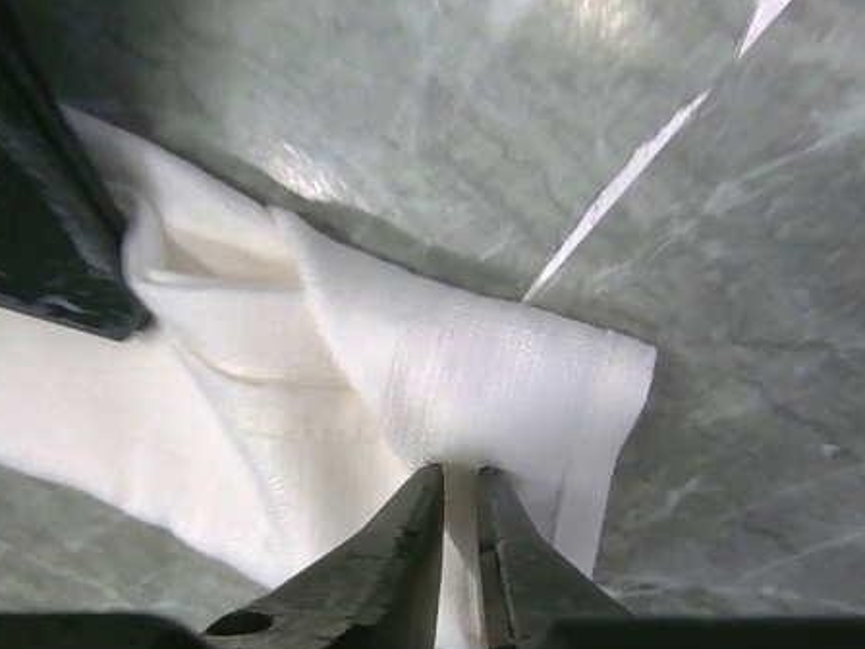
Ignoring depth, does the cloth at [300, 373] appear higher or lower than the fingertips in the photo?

Higher.

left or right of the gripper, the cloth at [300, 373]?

Left.

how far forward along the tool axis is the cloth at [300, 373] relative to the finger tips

About 30 millimeters.

